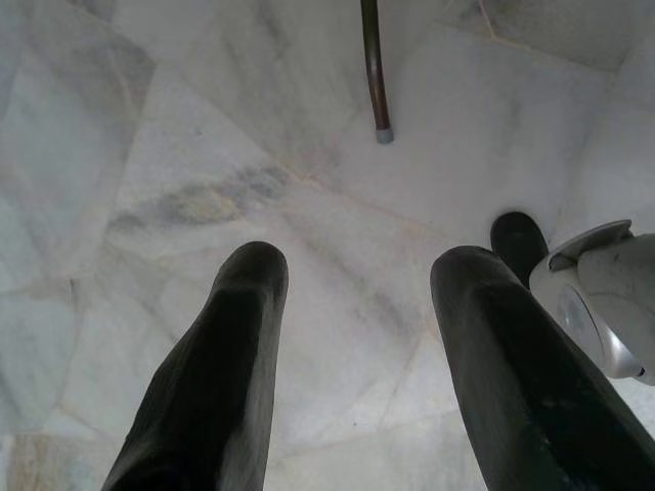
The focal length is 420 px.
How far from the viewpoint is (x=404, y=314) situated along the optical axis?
64.7cm

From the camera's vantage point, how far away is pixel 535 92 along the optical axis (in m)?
0.589

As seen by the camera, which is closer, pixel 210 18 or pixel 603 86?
pixel 603 86

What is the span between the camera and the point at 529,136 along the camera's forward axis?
23.28 inches

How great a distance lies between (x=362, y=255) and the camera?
0.656 metres

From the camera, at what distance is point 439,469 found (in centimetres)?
64.9

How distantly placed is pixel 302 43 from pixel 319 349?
484 millimetres

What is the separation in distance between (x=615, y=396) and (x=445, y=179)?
582 mm

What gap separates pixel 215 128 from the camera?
0.708 m

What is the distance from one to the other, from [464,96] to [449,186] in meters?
0.131

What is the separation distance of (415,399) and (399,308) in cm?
14.2

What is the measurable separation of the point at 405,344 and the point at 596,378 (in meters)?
0.603

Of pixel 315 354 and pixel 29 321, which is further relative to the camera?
pixel 29 321

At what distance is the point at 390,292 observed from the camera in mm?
650

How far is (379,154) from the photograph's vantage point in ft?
2.096

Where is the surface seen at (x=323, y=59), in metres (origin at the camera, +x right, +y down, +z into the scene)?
(-0.010, -0.287, 0.652)

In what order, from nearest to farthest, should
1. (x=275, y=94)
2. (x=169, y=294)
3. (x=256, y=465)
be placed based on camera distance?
(x=256, y=465) → (x=275, y=94) → (x=169, y=294)

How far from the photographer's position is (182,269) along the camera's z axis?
743 millimetres

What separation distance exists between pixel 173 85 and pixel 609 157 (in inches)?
26.82

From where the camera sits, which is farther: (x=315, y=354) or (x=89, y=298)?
(x=89, y=298)

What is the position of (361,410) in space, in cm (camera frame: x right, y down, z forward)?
(5.0, 26.2, 67.6)

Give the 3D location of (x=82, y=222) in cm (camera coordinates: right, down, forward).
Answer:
(-47.2, -4.5, 80.8)

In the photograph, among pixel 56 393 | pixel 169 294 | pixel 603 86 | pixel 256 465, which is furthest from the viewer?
pixel 56 393
